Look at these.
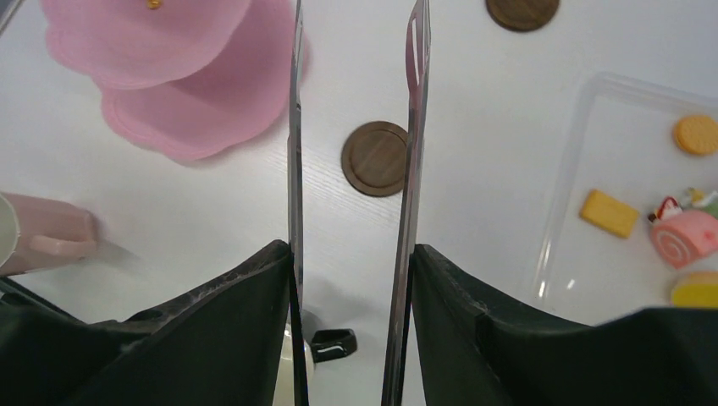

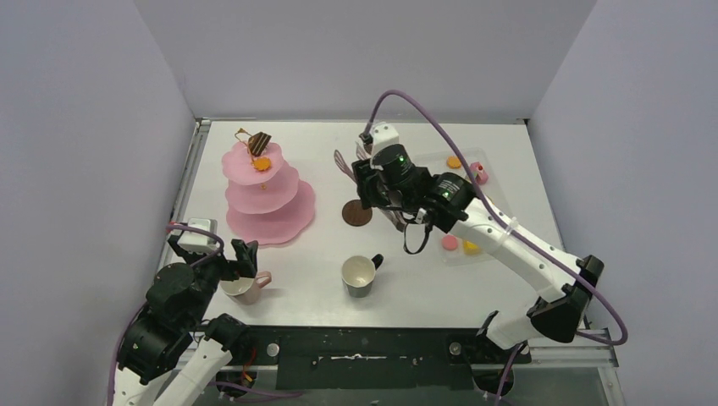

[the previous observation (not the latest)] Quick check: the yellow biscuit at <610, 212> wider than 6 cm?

no

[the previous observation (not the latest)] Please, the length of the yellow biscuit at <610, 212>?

The true length of the yellow biscuit at <610, 212>, not its pixel size, is 5.8 cm.

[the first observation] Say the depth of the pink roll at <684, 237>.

The camera is separated from the pink roll at <684, 237> by 35.6 cm.

